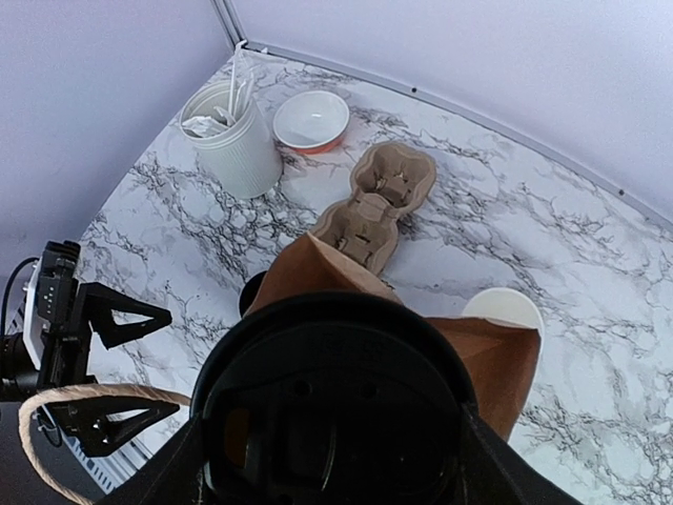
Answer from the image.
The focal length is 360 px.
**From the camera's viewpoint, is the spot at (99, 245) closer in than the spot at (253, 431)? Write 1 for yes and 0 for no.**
0

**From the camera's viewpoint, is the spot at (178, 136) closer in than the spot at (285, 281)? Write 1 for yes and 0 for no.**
0

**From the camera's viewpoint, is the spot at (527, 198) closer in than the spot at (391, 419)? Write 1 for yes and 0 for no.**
0

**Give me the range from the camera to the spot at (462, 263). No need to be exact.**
About 0.46 m.

